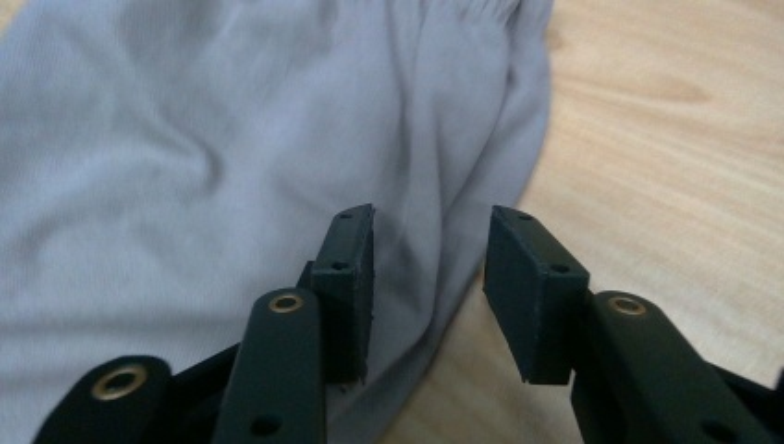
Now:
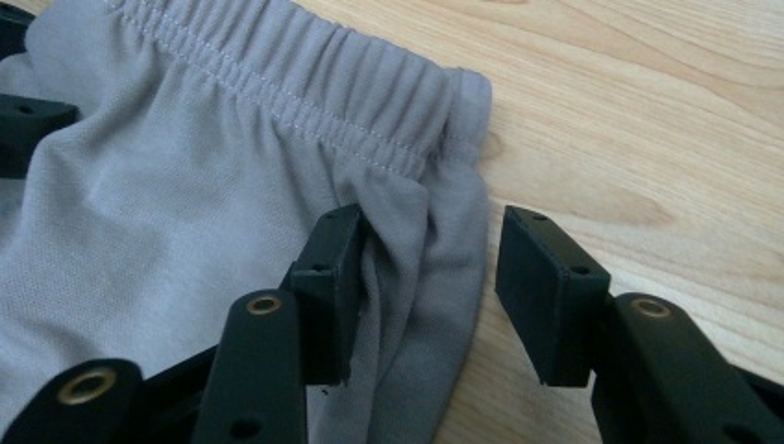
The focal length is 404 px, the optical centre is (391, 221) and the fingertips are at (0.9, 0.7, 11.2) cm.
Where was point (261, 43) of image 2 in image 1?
out of view
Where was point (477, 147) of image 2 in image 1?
[544, 29]
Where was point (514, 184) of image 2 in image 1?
[573, 67]
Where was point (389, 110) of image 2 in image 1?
out of view
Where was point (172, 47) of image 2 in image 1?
out of view
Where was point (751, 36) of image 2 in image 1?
out of view
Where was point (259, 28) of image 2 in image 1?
out of view
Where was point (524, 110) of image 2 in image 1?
[582, 15]
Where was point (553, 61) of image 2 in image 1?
out of view
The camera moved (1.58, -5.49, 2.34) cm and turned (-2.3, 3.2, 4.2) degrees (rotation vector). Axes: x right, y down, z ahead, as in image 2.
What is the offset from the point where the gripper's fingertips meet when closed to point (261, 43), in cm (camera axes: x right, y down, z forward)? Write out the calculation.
Match in image 1: out of view, so can't triangulate
Depth ~ 11.1 cm
Right of the camera = (x - centre x) * depth / focal length = (261 - 391) * 11.1 / 404 = -3.6 cm
Down from the camera = (y - centre y) * depth / focal length = (43 - 221) * 11.1 / 404 = -4.9 cm
Offset = (right, down, depth) - fingertips = (-3.6, -4.9, 11.1) - (0.9, 0.7, 11.2) = (-4.5, -5.6, -0.1) cm
Between the fingers? no
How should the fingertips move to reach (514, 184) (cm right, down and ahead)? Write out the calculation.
Match in image 1: (573, 67)
Lens distortion: small
Corrected for the turn = (573, 67) rotated by (2.3, -3.2, -4.2) degrees = (537, 40)
Disparity in y = 40 - 184 = -144 px
Pixels from centre = 40 - 221 = -181 px
Depth = (focal length * move down - pixels from centre * move ahead) / disparity = (404 * (-5.49) - (-181) * 2.34) / (-144) = (-2217.96 - (-423.54)) / (-144) = -1794.42 / (-144) = 12.5 cm
Right of the camera = (x - centre x) * depth / focal length = (514 - 391) * 12.5 / 404 = 3.8 cm
Down from the camera = (y - centre y) * depth / focal length = (184 - 221) * 12.5 / 404 = -1.1 cm
Offset = (right, down, depth) - fingertips = (3.8, -1.1, 12.5) - (0.9, 0.7, 11.2) = (2.9, -1.8, 1.3) cm
Between the fingers? no
